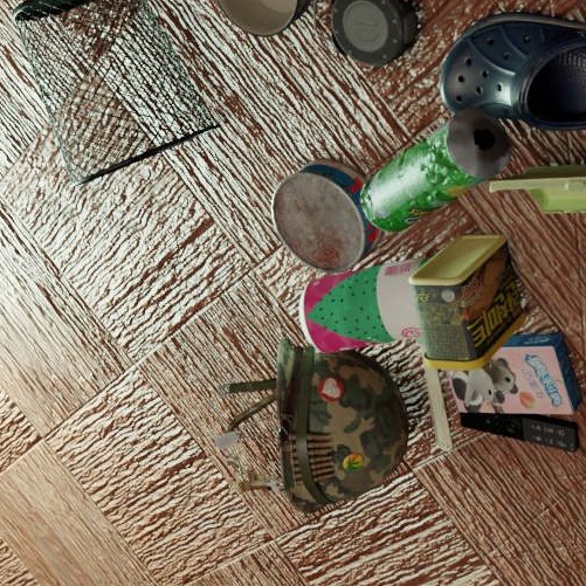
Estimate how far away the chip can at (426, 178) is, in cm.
109.9
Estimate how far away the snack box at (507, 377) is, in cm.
122.9
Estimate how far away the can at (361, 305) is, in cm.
122.8
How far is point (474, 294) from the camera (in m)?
1.117
